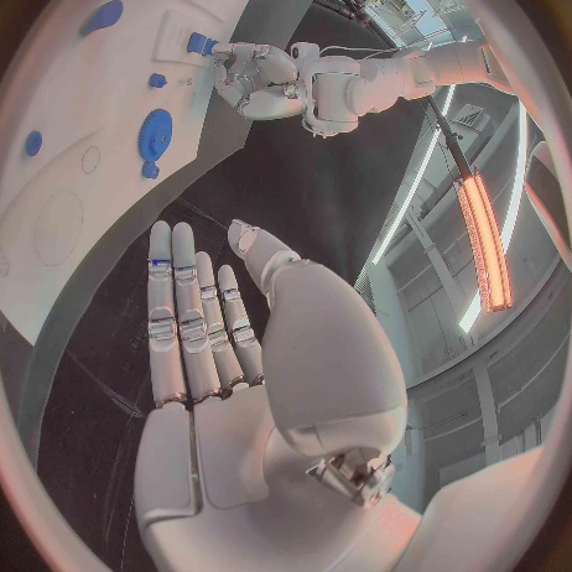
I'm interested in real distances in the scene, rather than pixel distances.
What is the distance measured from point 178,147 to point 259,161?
0.705 m

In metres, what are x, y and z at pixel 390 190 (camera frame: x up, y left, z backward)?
(0.592, -0.815, -1.069)

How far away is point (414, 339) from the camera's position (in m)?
2.041

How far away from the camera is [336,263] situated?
1258mm

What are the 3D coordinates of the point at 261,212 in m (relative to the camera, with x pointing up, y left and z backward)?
(0.361, 0.146, -0.976)

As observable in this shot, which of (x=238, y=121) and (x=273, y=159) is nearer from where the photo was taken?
(x=238, y=121)

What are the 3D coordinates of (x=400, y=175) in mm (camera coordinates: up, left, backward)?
(691, -903, -1023)

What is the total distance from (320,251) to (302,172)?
1.524 ft

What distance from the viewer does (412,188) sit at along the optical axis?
177.8 centimetres

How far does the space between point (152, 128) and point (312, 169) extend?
37.46 inches

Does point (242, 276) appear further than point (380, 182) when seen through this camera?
No

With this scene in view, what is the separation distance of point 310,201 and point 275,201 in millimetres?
224

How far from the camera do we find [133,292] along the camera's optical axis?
53.4 cm

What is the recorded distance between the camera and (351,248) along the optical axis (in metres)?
1.228

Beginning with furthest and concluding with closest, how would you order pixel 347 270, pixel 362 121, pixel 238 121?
pixel 347 270
pixel 362 121
pixel 238 121

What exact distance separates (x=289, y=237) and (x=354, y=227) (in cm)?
50.2

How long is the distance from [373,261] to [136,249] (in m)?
2.474

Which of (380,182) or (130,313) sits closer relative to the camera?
(130,313)

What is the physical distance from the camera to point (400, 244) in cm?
236.6

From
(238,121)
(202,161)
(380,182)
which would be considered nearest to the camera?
(202,161)

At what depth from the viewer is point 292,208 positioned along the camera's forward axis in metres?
1.009

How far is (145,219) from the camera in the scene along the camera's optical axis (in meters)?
0.222

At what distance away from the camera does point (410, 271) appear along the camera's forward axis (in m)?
2.241
